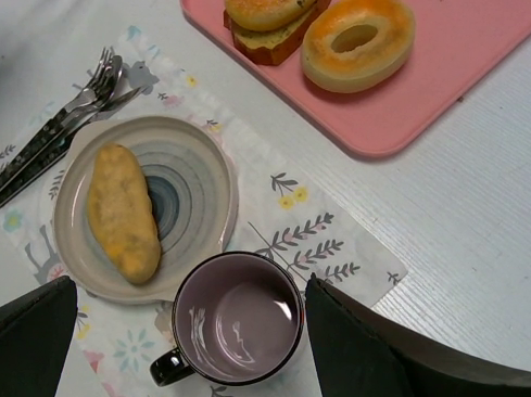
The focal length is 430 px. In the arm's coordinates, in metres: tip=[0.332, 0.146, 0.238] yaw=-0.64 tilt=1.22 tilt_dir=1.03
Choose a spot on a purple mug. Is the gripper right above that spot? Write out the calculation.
Purple mug: pixel (238, 309)
Where the gripper would land: (274, 341)
Gap right in the picture ~ -0.029 m
Gap up in the picture ~ 0.027 m
Picture right, in the arm's axes = (cos(yaw), sin(yaw)) = (cos(-0.64), sin(-0.64)) = (0.802, -0.597)
Picture up, in the arm's axes = (-sin(yaw), cos(yaw)) = (0.597, 0.802)
Move = gap right * picture right + gap up * picture up = -0.029 * (0.802, -0.597) + 0.027 * (0.597, 0.802) = (-0.007, 0.039) m
Goal = tip + move = (0.332, 0.146) + (-0.007, 0.039) = (0.325, 0.185) m
Length of the move = sqrt((-0.007)**2 + 0.039**2) = 0.040 m
Lined up (within 0.02 m)? 0.040 >= 0.02, so no
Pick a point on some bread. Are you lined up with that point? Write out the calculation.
Bread: pixel (119, 217)
Where the gripper would land: (274, 341)
Gap right in the picture ~ -0.125 m
Gap up in the picture ~ 0.105 m
Picture right, in the arm's axes = (cos(yaw), sin(yaw)) = (cos(-0.64), sin(-0.64)) = (0.802, -0.597)
Picture up, in the arm's axes = (-sin(yaw), cos(yaw)) = (0.597, 0.802)
Move = gap right * picture right + gap up * picture up = -0.125 * (0.802, -0.597) + 0.105 * (0.597, 0.802) = (-0.038, 0.159) m
Goal = tip + move = (0.332, 0.146) + (-0.038, 0.159) = (0.294, 0.305) m
Length of the move = sqrt((-0.038)**2 + 0.159**2) = 0.163 m
Lined up (within 0.02 m)? 0.163 >= 0.02, so no
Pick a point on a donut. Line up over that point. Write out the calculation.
Donut: pixel (358, 41)
Where the gripper would land: (274, 341)
Gap right in the picture ~ 0.091 m
Gap up in the picture ~ 0.257 m
Picture right, in the arm's axes = (cos(yaw), sin(yaw)) = (cos(-0.64), sin(-0.64)) = (0.802, -0.597)
Picture up, in the arm's axes = (-sin(yaw), cos(yaw)) = (0.597, 0.802)
Move = gap right * picture right + gap up * picture up = 0.091 * (0.802, -0.597) + 0.257 * (0.597, 0.802) = (0.226, 0.152) m
Goal = tip + move = (0.332, 0.146) + (0.226, 0.152) = (0.558, 0.298) m
Length of the move = sqrt(0.226**2 + 0.152**2) = 0.272 m
Lined up before moving (within 0.02 m)? 0.272 >= 0.02, so no
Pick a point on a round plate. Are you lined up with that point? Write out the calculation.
Round plate: pixel (190, 175)
Where the gripper would land: (274, 341)
Gap right in the picture ~ -0.072 m
Gap up in the picture ~ 0.156 m
Picture right, in the arm's axes = (cos(yaw), sin(yaw)) = (cos(-0.64), sin(-0.64)) = (0.802, -0.597)
Picture up, in the arm's axes = (-sin(yaw), cos(yaw)) = (0.597, 0.802)
Move = gap right * picture right + gap up * picture up = -0.072 * (0.802, -0.597) + 0.156 * (0.597, 0.802) = (0.035, 0.168) m
Goal = tip + move = (0.332, 0.146) + (0.035, 0.168) = (0.367, 0.314) m
Length of the move = sqrt(0.035**2 + 0.168**2) = 0.172 m
Lined up (within 0.02 m)? 0.172 >= 0.02, so no
